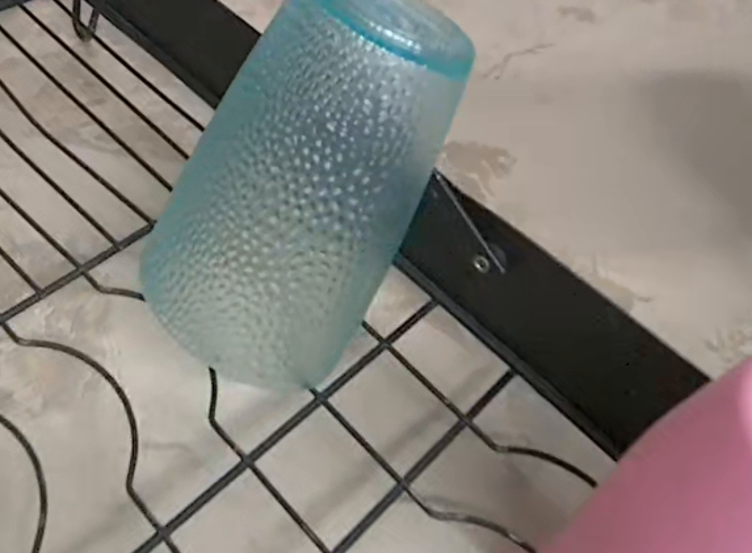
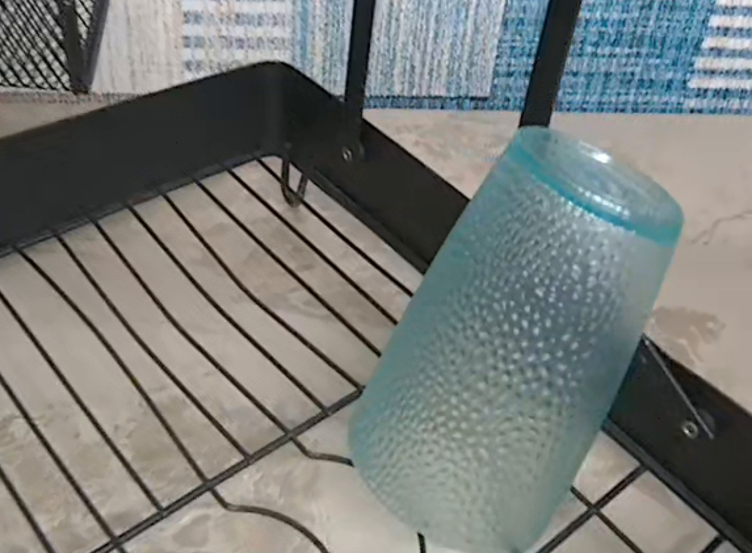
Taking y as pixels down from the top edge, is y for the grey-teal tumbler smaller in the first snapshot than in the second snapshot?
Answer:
yes
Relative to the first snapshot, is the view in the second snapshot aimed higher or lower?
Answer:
higher
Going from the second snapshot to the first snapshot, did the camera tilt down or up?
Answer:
down
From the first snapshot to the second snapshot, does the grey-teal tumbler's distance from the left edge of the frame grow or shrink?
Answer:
grow
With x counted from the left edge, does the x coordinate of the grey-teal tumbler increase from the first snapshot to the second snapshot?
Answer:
yes
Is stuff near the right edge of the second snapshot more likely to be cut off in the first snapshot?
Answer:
no
